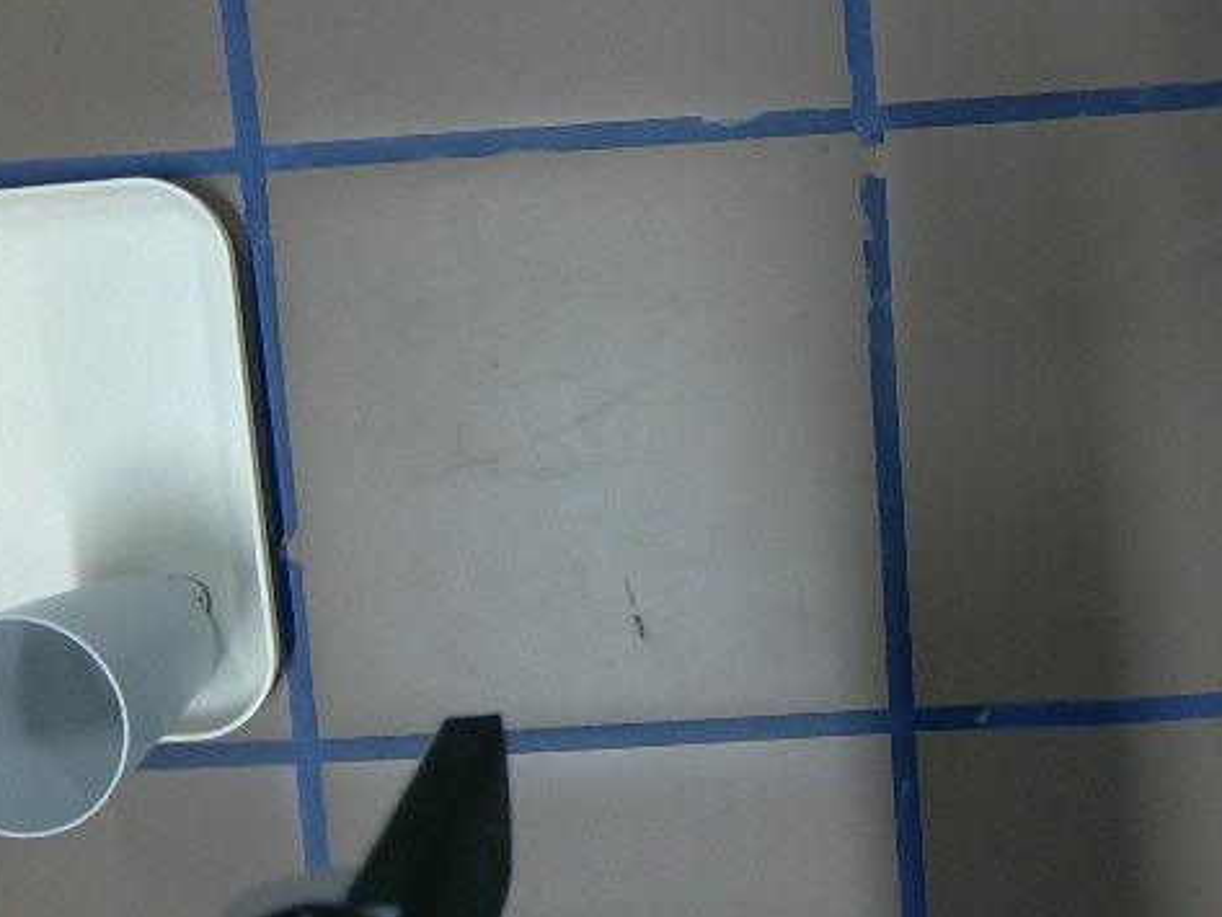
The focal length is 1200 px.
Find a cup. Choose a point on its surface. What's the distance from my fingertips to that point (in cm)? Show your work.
Where the fingertips would meet: at (867, 736), depth ≈ 16.0 cm
Cup: at (71, 683), depth ≈ 45.4 cm
Ahead = object depth - fingertip depth = 45.4 - 16.0 = 29.4 cm
Right of the fingertips ≈ -28.0 cm
Down from the fingertips ≈ 8.6 cm
Distance = √(ahead² + right² + down²) = √(29.4² + (-28.0)² + 8.6²) = 41.5 cm
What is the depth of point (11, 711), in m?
0.436
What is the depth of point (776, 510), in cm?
47.2
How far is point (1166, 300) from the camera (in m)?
0.461
